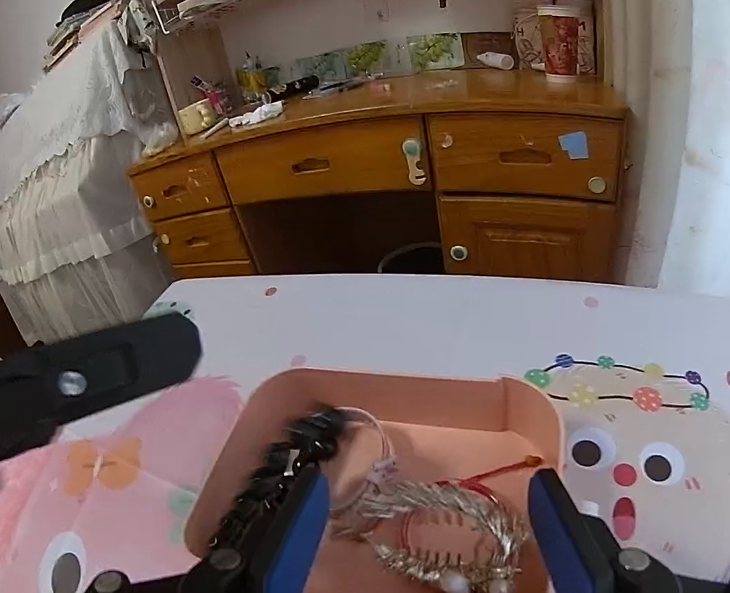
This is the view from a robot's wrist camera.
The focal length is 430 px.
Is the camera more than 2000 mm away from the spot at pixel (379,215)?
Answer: No
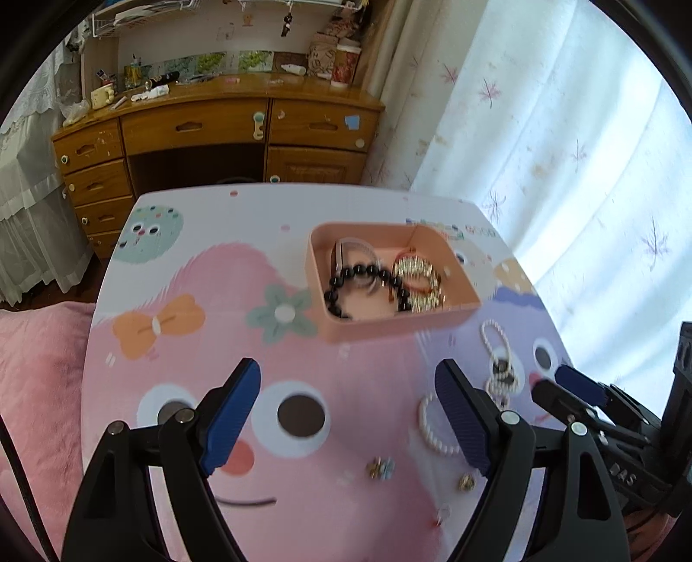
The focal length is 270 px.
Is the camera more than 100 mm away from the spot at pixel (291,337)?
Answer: Yes
